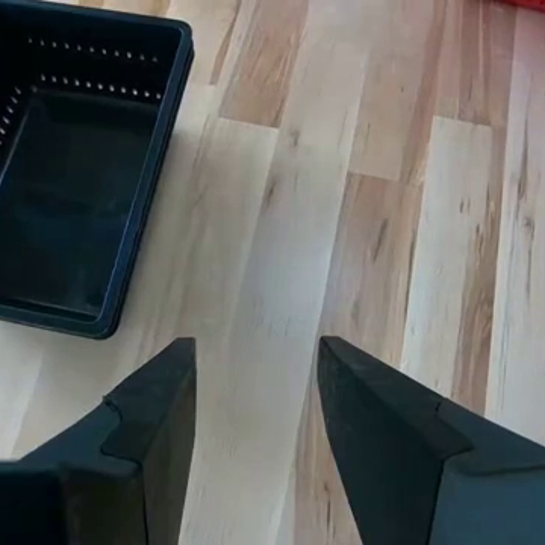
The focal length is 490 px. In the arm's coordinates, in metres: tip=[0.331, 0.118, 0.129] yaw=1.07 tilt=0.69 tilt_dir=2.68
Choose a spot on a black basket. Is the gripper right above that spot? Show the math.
Black basket: at (0, 241)
Going straight down, the gripper lands at: (251, 414)
Error right in the picture ≈ -0.136 m
Error up in the picture ≈ 0.091 m
Picture right, in the arm's axes = (cos(yaw), sin(yaw)) = (cos(1.07), sin(1.07)) = (0.480, 0.877)
Picture up, in the arm's axes = (-sin(yaw), cos(yaw)) = (-0.877, 0.480)
Move = error right × picture right + error up × picture up = -0.136 × (0.480, 0.877) + 0.091 × (-0.877, 0.480) = (-0.145, -0.076) m
Target = tip + move = (0.331, 0.118) + (-0.145, -0.076) = (0.186, 0.042) m
Distance to move = √((-0.145)² + (-0.076)²) = 0.164 m
Lined up (within 0.02 m)? 0.164 ≥ 0.02, so no
